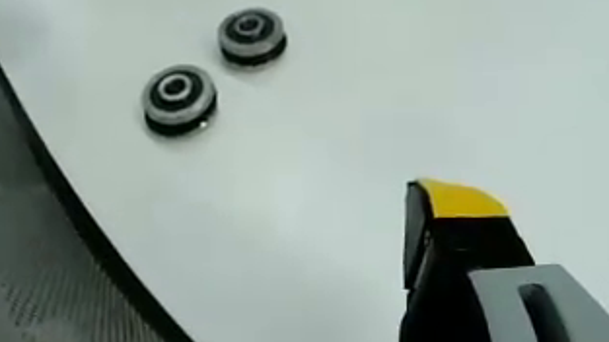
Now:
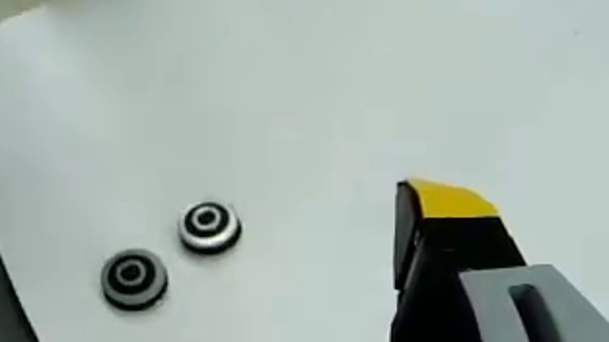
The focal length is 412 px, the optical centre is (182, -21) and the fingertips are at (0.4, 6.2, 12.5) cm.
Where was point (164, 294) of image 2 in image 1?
[213, 110]
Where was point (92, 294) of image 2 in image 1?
[132, 123]
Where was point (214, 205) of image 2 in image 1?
[256, 13]
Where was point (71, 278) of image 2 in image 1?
[106, 117]
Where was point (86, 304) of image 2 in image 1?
[126, 140]
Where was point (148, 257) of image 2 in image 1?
[192, 71]
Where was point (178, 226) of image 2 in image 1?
[218, 38]
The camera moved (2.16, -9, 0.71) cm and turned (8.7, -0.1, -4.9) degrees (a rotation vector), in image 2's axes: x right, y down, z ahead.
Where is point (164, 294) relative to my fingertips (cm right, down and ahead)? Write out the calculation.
Same point in image 1: (213, 110)
Lens distortion: too large to triangulate
Depth ≈ 20.9 cm
Right of the camera ≈ -1.1 cm
Down from the camera ≈ 20.3 cm
Offset = (right, down, depth) - fingertips = (-1.1, 20.3, 20.9) - (0.4, 6.2, 12.5) = (-1.5, 14.1, 8.4) cm
Between the fingers? no
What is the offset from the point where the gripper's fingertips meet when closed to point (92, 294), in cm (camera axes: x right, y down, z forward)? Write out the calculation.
Same point in image 1: (132, 123)
Lens distortion: too large to triangulate
Depth ≈ 21.4 cm
Right of the camera ≈ -6.1 cm
Down from the camera ≈ 21.3 cm
Offset = (right, down, depth) - fingertips = (-6.1, 21.3, 21.4) - (0.4, 6.2, 12.5) = (-6.5, 15.1, 8.9) cm
Between the fingers? no
